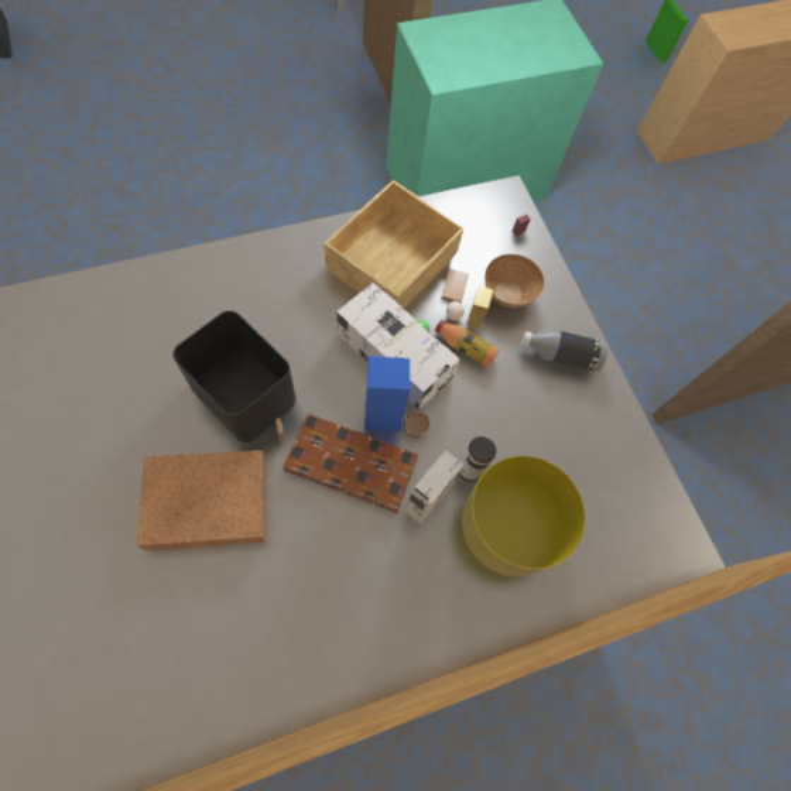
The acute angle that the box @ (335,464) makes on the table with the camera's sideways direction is 20°.
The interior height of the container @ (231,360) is 14.8 cm.
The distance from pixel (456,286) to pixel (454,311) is 9.2 cm.
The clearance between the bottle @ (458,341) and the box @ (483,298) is 3.0 cm.
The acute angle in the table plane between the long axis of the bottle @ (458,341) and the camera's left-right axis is 33°.
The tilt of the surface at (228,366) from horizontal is 1°.
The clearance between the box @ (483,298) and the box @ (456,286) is 2.4 cm.
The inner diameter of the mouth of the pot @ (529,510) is 20.6 cm.
